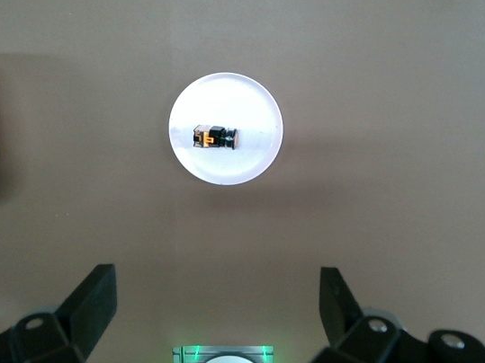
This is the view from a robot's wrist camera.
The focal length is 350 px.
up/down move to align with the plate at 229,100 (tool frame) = 91mm up
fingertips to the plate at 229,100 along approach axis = 422mm
